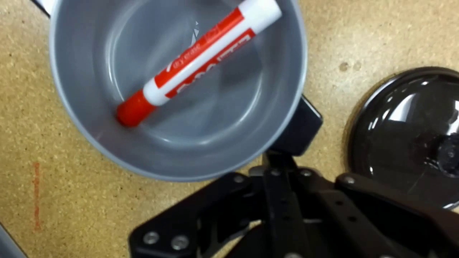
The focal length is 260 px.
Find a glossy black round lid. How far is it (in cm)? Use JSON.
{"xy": [403, 142], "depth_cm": 19.3}
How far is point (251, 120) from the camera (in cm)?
18.3
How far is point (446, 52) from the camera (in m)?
0.201
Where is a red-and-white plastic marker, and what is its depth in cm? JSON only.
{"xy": [255, 14], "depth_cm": 11.8}
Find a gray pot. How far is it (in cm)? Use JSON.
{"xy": [117, 38], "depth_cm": 17.3}
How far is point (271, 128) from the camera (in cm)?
15.2
